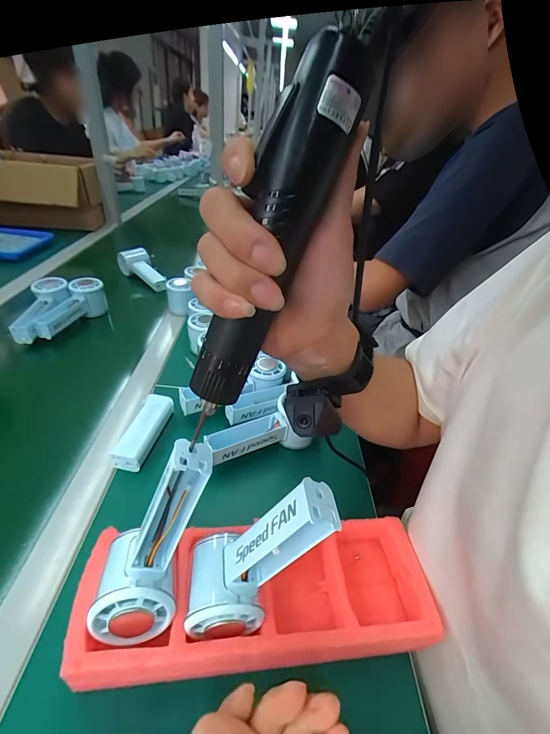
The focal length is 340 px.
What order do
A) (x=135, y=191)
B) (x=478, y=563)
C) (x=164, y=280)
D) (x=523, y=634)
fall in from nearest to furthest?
1. (x=523, y=634)
2. (x=478, y=563)
3. (x=164, y=280)
4. (x=135, y=191)

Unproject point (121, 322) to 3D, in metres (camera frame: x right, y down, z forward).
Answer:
(-0.656, -0.189, 1.430)

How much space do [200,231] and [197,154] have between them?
0.73m

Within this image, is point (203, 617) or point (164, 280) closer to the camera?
point (203, 617)

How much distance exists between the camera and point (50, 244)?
922mm

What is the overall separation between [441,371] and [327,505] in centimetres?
17.1

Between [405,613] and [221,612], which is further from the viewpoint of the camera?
[405,613]

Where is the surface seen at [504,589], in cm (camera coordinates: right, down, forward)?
(13.6, 13.2, 19.9)

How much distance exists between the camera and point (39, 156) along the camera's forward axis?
3.649ft

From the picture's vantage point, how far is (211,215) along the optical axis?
0.564ft

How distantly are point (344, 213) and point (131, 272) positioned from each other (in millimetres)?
731

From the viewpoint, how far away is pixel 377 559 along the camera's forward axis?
319 mm

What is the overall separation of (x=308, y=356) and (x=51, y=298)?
580 mm

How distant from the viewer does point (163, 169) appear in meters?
1.88

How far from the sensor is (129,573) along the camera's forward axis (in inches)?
9.30

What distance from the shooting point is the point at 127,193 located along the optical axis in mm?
1578

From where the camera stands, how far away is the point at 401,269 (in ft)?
1.62

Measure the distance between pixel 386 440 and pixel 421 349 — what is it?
0.343 feet

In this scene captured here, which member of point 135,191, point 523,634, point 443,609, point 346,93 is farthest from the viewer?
point 135,191

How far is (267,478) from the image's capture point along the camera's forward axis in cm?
41.8

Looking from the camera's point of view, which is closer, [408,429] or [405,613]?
[405,613]

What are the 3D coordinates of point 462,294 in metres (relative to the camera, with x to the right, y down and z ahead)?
(0.324, -0.126, 0.580)

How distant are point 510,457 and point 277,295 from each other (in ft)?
0.58
